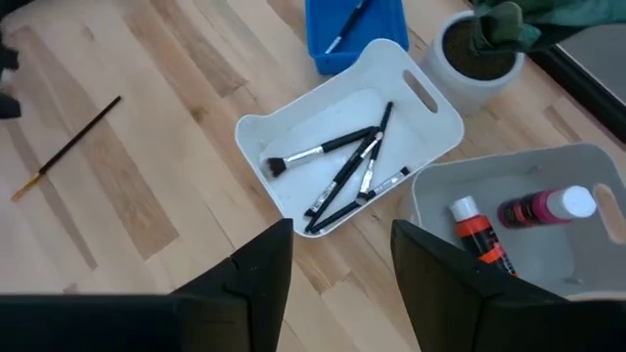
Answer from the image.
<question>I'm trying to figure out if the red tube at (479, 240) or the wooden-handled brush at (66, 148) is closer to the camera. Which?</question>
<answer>The red tube.</answer>
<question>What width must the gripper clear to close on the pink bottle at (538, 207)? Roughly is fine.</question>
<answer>About 30mm.</answer>
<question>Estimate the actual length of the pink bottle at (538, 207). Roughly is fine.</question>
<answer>About 94mm.</answer>
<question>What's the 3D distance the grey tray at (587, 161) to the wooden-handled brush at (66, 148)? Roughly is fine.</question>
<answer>About 578mm.</answer>
